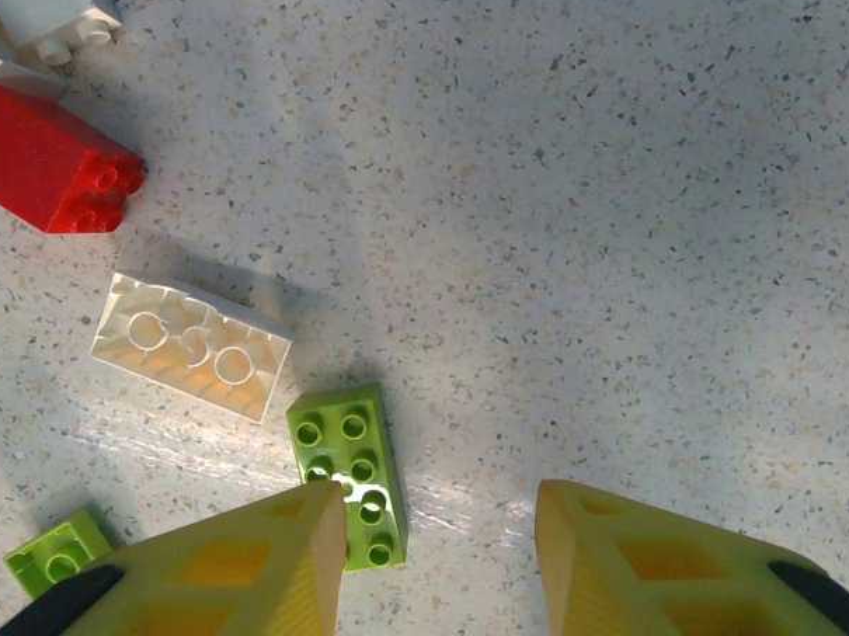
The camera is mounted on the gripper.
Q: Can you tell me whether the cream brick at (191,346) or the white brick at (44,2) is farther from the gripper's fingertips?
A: white brick
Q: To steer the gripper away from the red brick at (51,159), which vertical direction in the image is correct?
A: down
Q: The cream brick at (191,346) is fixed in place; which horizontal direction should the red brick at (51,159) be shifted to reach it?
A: right
